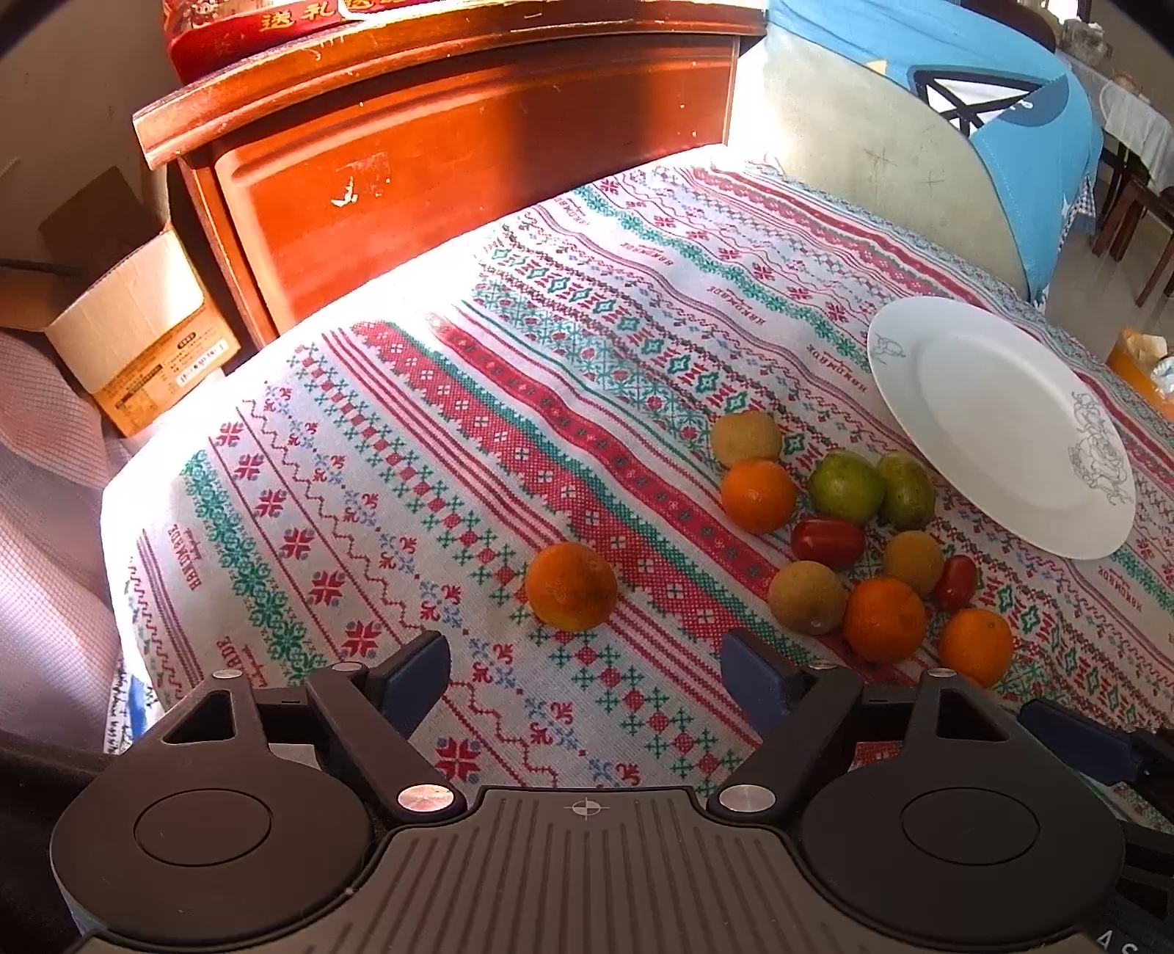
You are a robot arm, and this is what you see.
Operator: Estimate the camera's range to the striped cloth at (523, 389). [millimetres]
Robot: 251 mm
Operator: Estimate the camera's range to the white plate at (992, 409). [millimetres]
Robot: 250 mm
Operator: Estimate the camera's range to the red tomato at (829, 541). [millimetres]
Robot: 193 mm
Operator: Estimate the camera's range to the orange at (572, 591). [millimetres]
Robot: 171 mm
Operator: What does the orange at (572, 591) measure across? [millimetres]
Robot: 29 mm
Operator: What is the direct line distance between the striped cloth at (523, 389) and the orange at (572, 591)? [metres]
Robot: 0.117 m
